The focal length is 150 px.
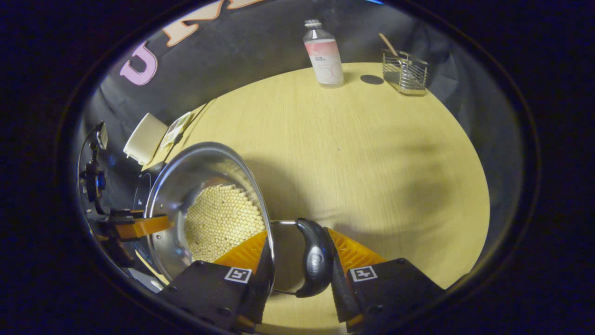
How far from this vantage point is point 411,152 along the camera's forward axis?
0.561 feet

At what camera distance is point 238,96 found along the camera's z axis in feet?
1.271

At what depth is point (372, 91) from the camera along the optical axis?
24.5 centimetres

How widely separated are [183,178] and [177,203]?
68 millimetres

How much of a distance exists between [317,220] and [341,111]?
0.206 m

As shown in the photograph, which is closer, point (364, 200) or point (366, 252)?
point (366, 252)

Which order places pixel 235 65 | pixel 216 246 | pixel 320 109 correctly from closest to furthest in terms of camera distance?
pixel 216 246, pixel 320 109, pixel 235 65

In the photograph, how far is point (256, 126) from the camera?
282 millimetres

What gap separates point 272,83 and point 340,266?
0.473 m

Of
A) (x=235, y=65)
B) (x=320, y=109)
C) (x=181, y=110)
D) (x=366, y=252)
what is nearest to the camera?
(x=366, y=252)

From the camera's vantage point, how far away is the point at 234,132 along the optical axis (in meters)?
0.297

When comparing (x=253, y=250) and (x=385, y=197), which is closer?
(x=253, y=250)

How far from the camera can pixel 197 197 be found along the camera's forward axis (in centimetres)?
22.8

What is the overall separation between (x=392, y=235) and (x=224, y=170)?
24.3 cm

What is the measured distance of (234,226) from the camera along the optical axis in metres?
0.190

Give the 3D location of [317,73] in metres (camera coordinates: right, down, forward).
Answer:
(0.042, -0.237, 0.251)

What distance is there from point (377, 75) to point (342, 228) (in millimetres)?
405

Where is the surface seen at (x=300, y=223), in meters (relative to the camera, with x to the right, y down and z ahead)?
(0.002, 0.049, 0.119)

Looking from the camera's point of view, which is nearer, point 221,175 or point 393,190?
point 393,190

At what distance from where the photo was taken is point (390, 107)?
21.4 centimetres

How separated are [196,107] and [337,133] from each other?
0.590m

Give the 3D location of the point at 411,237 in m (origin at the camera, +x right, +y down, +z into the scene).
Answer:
(0.138, 0.091, 0.125)

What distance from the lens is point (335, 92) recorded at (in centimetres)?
26.9
